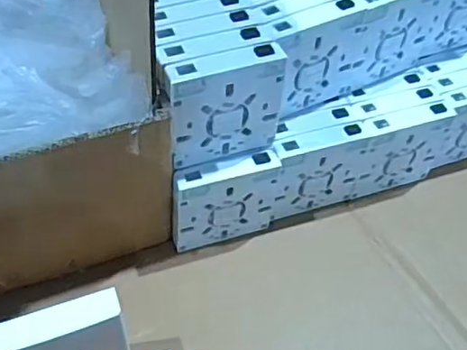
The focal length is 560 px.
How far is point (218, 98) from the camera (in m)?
0.408
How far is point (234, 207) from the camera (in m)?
0.461
